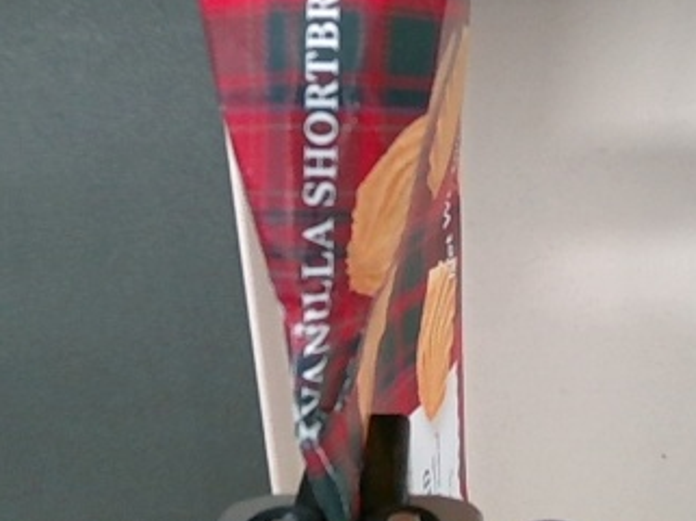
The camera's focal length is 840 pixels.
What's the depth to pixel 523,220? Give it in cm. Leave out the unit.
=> 27.6
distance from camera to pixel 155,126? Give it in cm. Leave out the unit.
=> 28.5
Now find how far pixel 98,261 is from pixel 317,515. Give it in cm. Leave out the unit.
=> 19.5
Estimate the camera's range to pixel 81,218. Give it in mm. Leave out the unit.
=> 296
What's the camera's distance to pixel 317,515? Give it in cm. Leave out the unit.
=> 12.5
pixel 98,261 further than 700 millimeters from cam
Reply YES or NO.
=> NO
